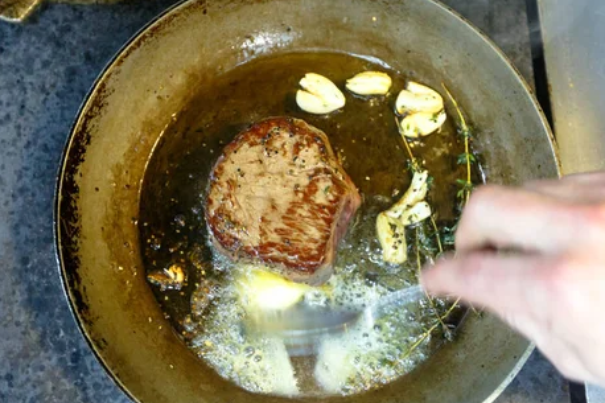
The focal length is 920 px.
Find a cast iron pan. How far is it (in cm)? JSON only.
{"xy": [143, 123], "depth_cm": 53.2}
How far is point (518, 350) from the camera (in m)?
0.490
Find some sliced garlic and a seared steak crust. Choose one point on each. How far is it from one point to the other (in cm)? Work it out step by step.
Sliced garlic: pixel (391, 239), depth ≈ 51.7 cm
Seared steak crust: pixel (282, 200), depth ≈ 50.1 cm
Difference in the image plane ≈ 6.5 cm
Depth difference = 51.7 − 50.1 = 1.6 cm
Total distance = √(difference in the image plane² + depth difference²) = √(6.5² + 1.6²) = 6.7 cm
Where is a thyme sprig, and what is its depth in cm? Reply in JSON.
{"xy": [464, 155], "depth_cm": 52.5}
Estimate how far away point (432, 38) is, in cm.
52.6
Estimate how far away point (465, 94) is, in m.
0.531
